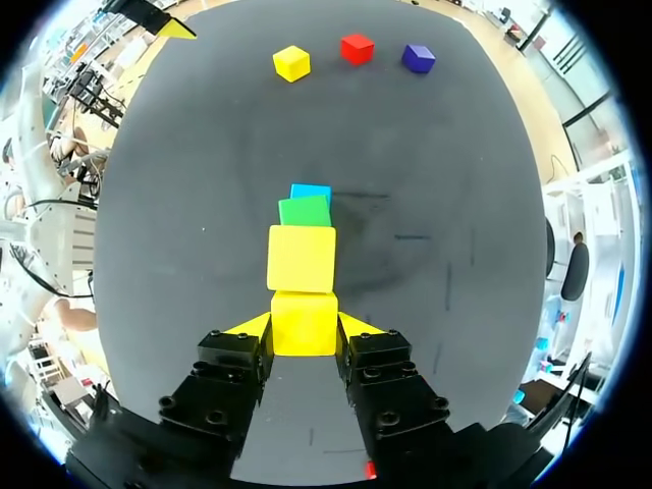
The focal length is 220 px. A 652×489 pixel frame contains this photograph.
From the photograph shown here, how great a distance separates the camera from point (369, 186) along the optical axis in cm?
18.6

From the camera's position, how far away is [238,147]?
0.196 meters

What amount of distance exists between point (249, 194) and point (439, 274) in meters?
0.195

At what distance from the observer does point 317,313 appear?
3.64 inches

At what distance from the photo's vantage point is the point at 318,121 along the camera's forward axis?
0.194 m

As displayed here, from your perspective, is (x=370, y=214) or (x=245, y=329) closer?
(x=245, y=329)

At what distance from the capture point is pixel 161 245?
7.57 inches

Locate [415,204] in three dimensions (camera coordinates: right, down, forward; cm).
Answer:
(9.6, -3.1, 18.3)

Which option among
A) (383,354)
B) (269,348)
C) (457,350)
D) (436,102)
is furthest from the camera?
(436,102)

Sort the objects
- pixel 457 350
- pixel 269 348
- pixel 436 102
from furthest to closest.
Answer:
1. pixel 436 102
2. pixel 457 350
3. pixel 269 348

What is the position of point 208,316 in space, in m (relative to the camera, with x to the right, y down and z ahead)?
(-0.102, 0.077, 0.184)

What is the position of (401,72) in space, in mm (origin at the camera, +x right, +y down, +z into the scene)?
(114, -209, 196)

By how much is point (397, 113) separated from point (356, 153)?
7.4cm

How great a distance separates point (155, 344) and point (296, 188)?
0.245m

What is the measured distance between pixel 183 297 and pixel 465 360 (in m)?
0.312

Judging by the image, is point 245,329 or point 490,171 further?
point 490,171

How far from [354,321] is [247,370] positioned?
54mm

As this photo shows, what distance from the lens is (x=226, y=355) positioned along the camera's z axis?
6.6 centimetres

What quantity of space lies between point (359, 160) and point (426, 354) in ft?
0.663

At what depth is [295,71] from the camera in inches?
7.40

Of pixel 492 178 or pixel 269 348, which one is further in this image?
pixel 492 178

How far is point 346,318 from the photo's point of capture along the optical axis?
0.100 m

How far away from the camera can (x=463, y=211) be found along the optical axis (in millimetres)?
179
